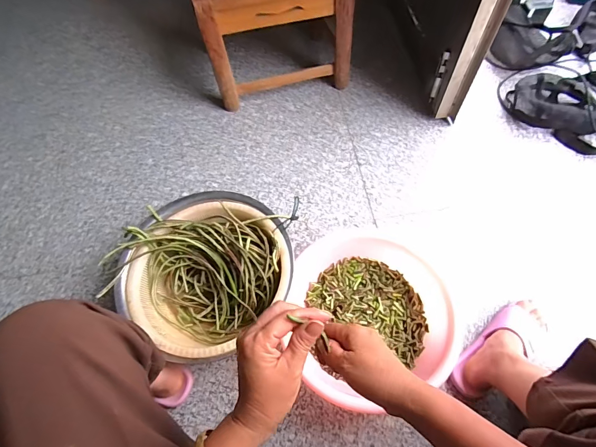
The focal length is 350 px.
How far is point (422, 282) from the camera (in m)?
0.628
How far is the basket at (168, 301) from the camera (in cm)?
72.9
